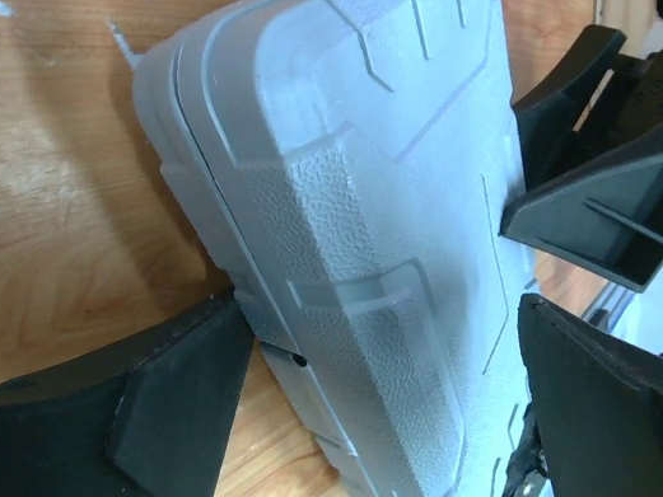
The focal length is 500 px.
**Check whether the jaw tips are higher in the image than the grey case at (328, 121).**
no

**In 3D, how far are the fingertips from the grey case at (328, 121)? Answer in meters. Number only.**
0.070

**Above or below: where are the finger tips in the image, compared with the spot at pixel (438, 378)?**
above

